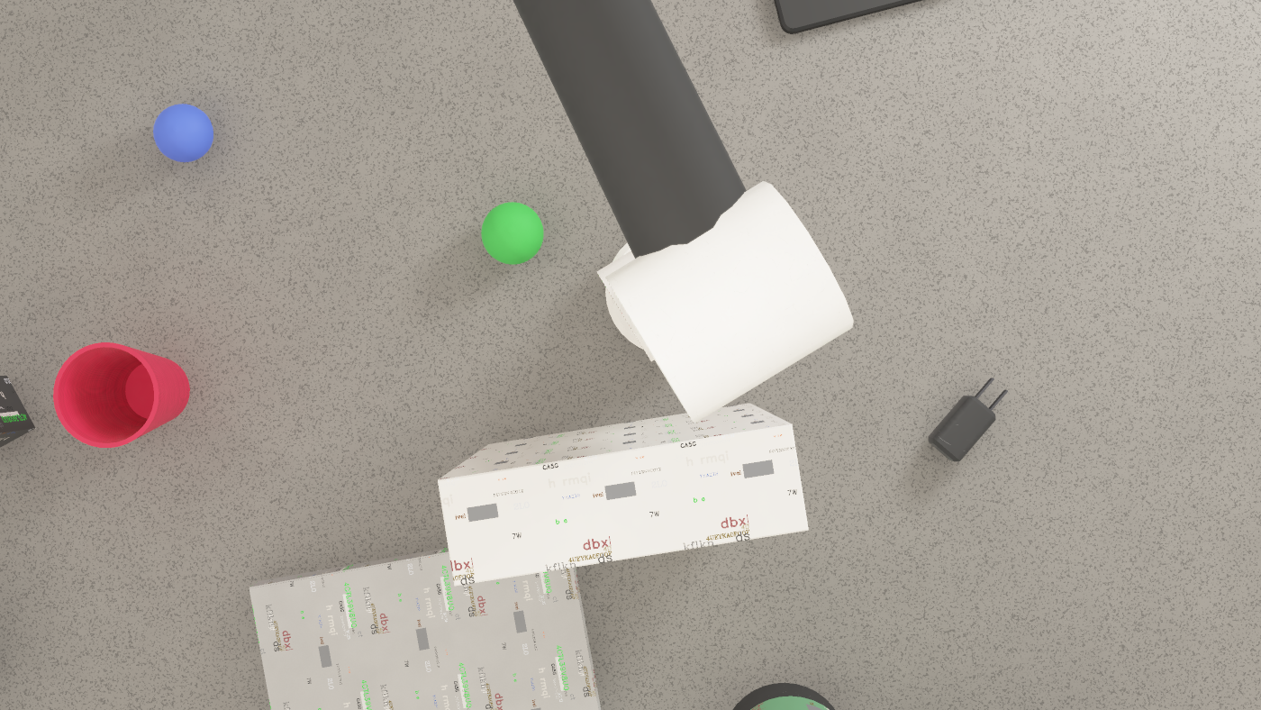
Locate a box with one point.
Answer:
(621, 493)

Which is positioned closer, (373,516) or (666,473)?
(666,473)

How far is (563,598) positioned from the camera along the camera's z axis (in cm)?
101.5

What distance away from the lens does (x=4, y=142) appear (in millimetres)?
1040

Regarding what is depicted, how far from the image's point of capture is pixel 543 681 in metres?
1.015

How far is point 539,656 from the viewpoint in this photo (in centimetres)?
101.5

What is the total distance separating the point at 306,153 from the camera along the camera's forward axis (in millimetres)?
1040

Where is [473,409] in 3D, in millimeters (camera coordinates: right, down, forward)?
(-111, 38, 1041)

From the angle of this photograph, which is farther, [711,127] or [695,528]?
[695,528]

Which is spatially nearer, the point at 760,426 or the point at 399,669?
the point at 760,426

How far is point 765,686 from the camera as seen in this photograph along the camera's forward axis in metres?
1.041

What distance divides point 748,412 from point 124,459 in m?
0.445

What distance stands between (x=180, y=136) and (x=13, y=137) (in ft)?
0.442

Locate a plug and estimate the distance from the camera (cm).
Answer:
[964,425], 101.5 cm

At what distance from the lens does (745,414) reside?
0.909 m

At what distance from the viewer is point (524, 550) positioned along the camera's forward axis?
2.514 feet

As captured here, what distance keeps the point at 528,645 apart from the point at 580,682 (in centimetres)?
4.4

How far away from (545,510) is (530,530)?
0.013 meters

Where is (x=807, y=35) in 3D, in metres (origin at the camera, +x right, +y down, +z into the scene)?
(0.124, -0.224, 1.038)
